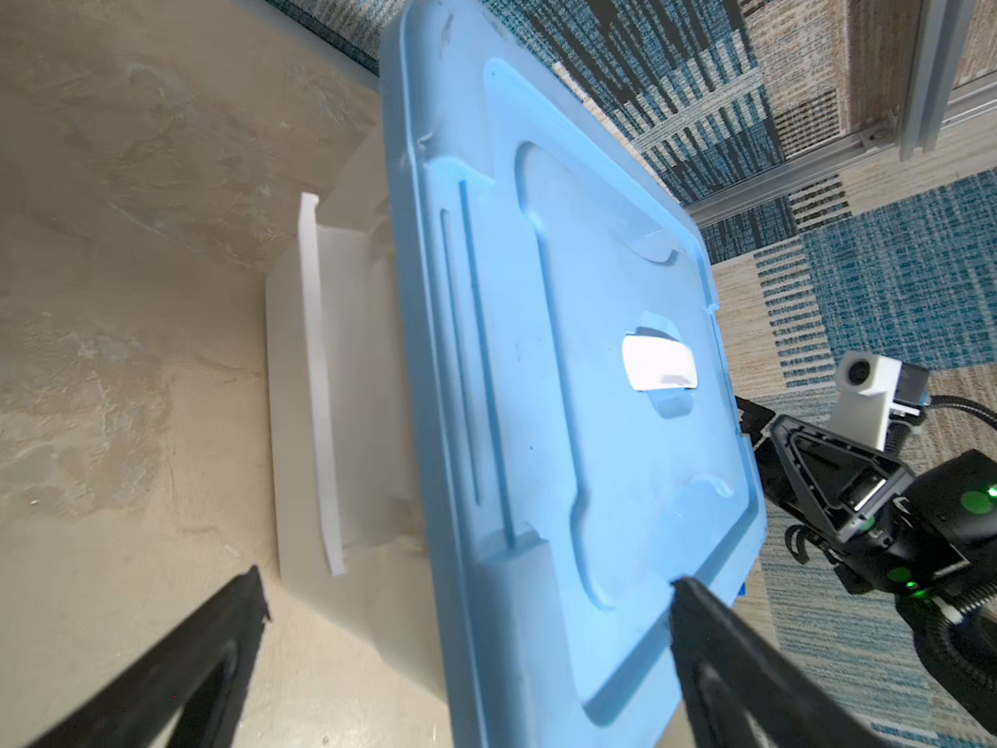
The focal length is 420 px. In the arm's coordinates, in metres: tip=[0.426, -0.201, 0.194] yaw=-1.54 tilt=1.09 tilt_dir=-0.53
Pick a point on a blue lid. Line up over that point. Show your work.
Blue lid: pixel (591, 487)
Going straight down, the gripper lands at: (460, 603)
Error right in the image ≈ 0.058 m
Error up in the image ≈ 0.028 m
Image right, in the arm's axes = (cos(yaw), sin(yaw)) = (cos(-1.54), sin(-1.54)) = (0.031, -1.000)
Image up, in the arm's axes = (-sin(yaw), cos(yaw)) = (1.000, 0.031)
Move = error right × image right + error up × image up = 0.058 × (0.031, -1.000) + 0.028 × (1.000, 0.031) = (0.030, -0.057) m
New position = tip + move = (0.426, -0.201) + (0.030, -0.057) = (0.456, -0.258) m
Length of the move = √(0.030² + (-0.057)²) = 0.064 m
Lined up already (within 0.02 m)? 0.064 ≥ 0.02, so no
